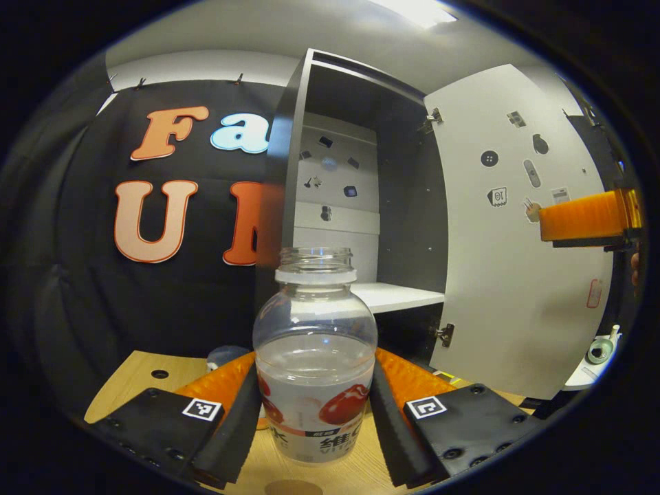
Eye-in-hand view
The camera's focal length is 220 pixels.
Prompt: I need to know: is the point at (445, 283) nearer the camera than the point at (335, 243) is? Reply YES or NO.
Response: YES.

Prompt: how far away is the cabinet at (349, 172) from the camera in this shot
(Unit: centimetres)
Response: 66.0 centimeters.

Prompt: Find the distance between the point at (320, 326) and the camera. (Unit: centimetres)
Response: 9.2 centimeters.

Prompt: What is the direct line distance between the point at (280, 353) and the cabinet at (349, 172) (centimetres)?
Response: 66.2 centimeters.

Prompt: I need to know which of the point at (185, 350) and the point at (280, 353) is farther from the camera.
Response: The point at (185, 350).

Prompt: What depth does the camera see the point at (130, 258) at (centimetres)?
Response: 50.0 centimeters.

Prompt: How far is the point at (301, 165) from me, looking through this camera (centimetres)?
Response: 60.0 centimeters.

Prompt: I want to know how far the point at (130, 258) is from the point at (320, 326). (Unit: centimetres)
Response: 76.3 centimeters.

